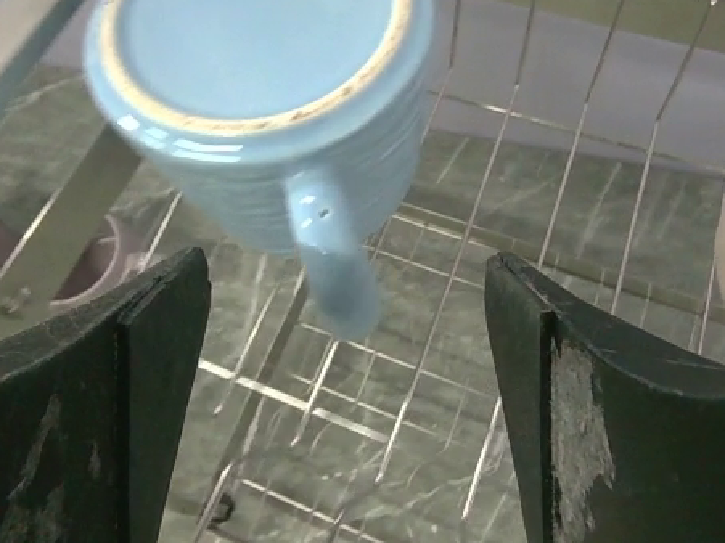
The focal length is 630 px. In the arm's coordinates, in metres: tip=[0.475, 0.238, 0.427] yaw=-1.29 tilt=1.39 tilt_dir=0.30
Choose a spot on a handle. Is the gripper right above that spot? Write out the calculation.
Handle: pixel (343, 283)
Going straight down, the gripper lands at: (371, 302)
Offset right in the image ≈ -0.007 m
Offset up in the image ≈ 0.003 m
Image right, in the arm's axes = (cos(yaw), sin(yaw)) = (cos(-1.29), sin(-1.29)) = (0.277, -0.961)
Image up, in the arm's axes = (-sin(yaw), cos(yaw)) = (0.961, 0.277)
Move = offset right × image right + offset up × image up = -0.007 × (0.277, -0.961) + 0.003 × (0.961, 0.277) = (0.001, 0.008) m
Target = tip + move = (0.475, 0.238) + (0.001, 0.008) = (0.476, 0.246) m
Distance to move = √(0.001² + 0.008²) = 0.008 m
Lined up (within 0.02 m)? 0.008 < 0.02, so yes
